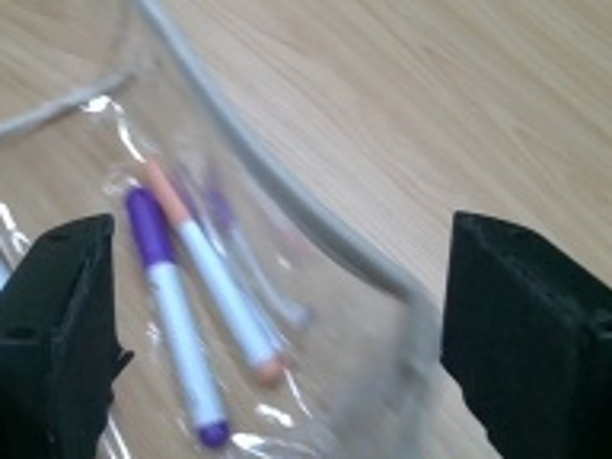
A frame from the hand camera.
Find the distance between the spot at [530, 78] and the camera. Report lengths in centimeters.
43.9 cm
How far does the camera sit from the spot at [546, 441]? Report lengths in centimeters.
7.9 cm
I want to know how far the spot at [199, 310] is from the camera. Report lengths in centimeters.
34.0 cm
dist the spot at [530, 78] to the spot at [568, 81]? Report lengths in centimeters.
2.4 cm
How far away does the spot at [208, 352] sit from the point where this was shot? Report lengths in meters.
0.332 m
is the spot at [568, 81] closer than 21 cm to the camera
no
